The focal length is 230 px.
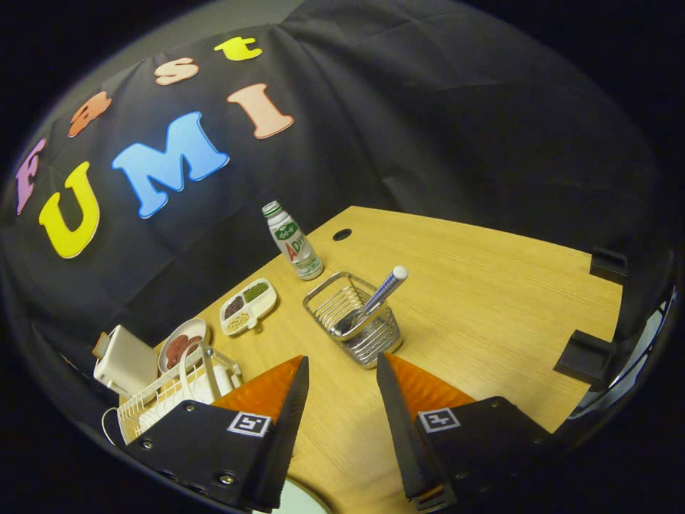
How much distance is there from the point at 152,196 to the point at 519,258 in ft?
3.277

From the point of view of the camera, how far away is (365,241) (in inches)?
23.41

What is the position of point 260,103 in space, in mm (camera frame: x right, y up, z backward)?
(-318, 691, -674)

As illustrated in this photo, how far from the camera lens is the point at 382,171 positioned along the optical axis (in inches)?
35.66

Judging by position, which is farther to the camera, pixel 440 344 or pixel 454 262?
pixel 454 262

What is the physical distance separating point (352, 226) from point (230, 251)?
17.40 inches

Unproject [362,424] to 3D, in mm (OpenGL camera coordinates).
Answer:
(23, -212, -194)

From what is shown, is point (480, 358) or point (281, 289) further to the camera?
point (281, 289)

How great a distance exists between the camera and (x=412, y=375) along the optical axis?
10.6 centimetres

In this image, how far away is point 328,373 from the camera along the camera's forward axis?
28.5 cm

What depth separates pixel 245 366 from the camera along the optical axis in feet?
1.166

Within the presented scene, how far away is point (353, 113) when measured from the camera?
2.532ft

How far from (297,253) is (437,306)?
0.304 meters

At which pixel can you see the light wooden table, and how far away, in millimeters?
(493, 300), 269 millimeters

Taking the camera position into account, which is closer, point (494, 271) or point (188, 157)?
point (494, 271)

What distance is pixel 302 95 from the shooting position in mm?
727

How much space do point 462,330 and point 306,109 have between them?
3.248 feet

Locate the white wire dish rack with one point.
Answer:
(165, 400)

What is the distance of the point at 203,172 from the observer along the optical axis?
2.155 ft
